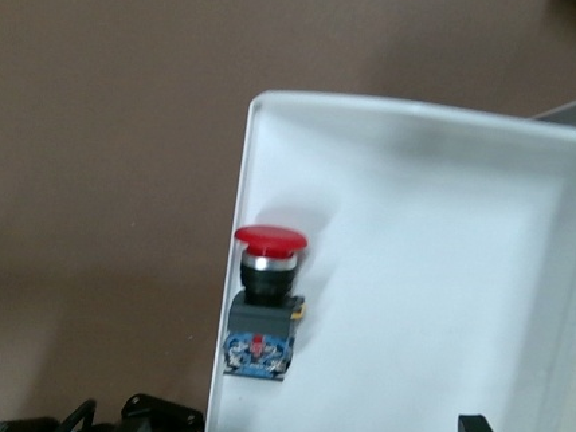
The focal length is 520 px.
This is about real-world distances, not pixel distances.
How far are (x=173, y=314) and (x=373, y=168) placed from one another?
269 millimetres

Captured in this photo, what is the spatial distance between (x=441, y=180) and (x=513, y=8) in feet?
0.77

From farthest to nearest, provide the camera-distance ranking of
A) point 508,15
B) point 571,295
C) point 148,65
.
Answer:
1. point 148,65
2. point 508,15
3. point 571,295

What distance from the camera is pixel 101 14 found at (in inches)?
17.48

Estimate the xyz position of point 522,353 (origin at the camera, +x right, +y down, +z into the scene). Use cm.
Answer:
(12.5, 7.4, 26.4)

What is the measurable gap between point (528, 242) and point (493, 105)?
19.7 cm

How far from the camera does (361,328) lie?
0.28 meters

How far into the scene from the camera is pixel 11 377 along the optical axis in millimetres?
487

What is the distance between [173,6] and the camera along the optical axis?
437 mm

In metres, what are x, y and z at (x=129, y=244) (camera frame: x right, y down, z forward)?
(-0.136, 0.025, 0.462)

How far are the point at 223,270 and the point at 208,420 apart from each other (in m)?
0.17

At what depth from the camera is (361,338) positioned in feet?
0.93

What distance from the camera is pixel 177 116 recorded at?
44.7 cm

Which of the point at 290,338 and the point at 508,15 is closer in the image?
the point at 290,338

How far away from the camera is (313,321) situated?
0.29 metres

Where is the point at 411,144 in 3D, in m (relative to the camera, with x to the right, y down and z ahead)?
(0.061, -0.035, 0.254)

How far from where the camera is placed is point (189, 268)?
0.46 metres

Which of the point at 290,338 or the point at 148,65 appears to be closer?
the point at 290,338

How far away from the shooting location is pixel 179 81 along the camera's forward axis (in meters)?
0.44

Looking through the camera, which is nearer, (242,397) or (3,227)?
(242,397)

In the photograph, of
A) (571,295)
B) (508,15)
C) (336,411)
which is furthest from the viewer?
(508,15)

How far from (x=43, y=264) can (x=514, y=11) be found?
451 mm

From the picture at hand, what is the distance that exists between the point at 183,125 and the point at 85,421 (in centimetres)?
25.0
